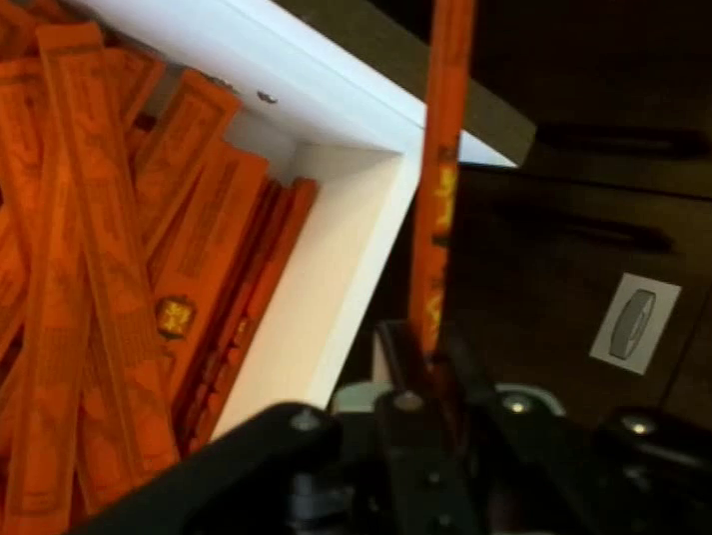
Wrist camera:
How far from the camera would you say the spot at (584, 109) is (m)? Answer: 0.898
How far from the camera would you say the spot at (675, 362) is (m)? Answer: 0.714
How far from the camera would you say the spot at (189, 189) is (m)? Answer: 0.314
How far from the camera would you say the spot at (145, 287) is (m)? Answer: 0.305
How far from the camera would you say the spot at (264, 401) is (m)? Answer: 0.326
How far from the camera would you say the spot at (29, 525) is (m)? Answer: 0.286
